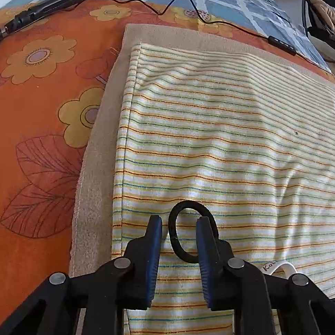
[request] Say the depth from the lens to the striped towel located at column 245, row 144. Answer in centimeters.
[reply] 17.8 cm
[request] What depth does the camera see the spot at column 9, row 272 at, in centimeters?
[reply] 11.2 cm
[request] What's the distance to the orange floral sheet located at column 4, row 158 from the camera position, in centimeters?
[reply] 14.9 cm
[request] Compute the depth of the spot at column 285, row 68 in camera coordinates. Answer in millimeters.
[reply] 250 mm
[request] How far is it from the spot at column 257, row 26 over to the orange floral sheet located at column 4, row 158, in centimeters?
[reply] 59.0 cm
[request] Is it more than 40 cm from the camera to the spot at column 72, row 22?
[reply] nope
